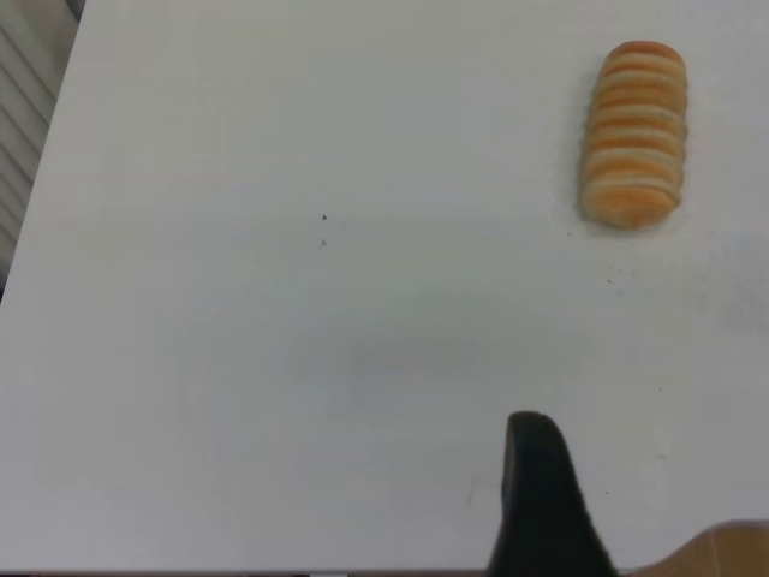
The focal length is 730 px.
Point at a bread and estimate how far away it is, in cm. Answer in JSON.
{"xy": [633, 153], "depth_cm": 47.1}
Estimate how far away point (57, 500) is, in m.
0.43
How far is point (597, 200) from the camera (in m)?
0.47
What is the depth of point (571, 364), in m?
0.45
